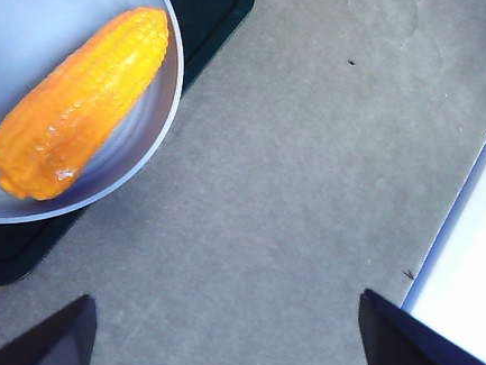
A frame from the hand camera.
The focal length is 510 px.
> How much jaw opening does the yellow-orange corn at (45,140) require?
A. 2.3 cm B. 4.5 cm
B.
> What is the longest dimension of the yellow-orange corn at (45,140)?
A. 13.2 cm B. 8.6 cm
A.
